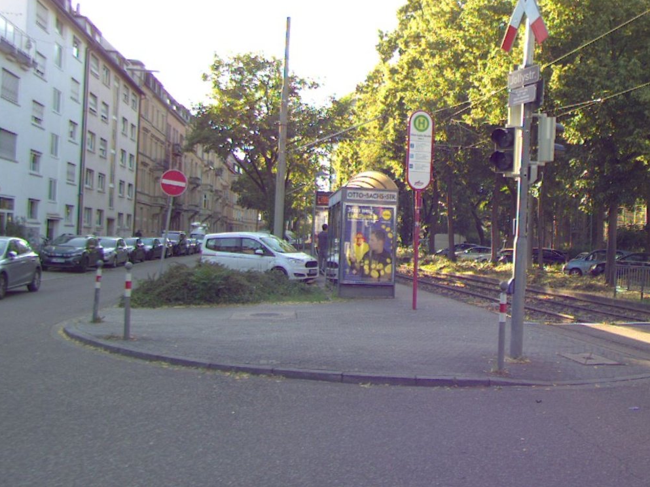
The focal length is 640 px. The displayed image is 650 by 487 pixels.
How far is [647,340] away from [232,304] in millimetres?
7685

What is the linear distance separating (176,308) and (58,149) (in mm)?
35810

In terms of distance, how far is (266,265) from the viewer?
19415 millimetres

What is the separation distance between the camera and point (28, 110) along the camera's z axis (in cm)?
3955

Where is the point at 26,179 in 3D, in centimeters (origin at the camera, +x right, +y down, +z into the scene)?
(-1697, -357, 3940)

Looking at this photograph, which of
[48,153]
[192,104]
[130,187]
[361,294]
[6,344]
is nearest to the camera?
[6,344]

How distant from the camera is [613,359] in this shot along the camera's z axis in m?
7.73

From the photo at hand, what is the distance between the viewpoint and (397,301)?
13585 mm

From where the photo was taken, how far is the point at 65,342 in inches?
338

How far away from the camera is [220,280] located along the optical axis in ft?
48.4

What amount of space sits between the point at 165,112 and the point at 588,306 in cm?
7053

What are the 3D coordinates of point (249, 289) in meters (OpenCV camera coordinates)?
(-1.65, 1.00, 14.87)

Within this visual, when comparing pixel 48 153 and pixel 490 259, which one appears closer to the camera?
pixel 490 259

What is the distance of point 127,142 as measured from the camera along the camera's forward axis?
63.0m

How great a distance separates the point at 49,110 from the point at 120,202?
19.2 meters

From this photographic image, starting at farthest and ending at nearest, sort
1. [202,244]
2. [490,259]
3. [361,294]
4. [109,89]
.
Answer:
[109,89]
[490,259]
[202,244]
[361,294]

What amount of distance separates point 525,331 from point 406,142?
15.7 feet

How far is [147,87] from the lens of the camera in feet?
226

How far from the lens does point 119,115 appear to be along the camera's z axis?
2407 inches

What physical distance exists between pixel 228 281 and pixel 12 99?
2766cm

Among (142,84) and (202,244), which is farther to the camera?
(142,84)

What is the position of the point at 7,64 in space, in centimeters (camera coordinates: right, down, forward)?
(-1651, -909, 3609)
